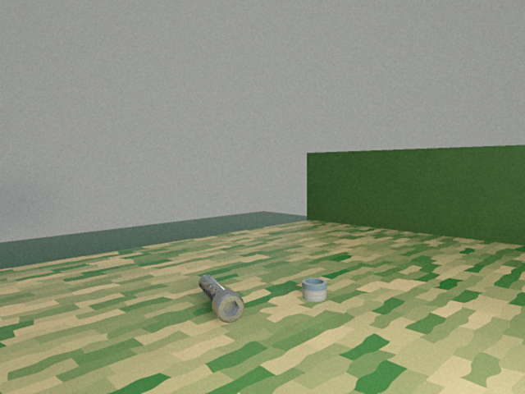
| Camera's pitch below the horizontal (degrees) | 5 deg |
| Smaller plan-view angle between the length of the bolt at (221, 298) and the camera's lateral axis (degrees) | 67 deg |
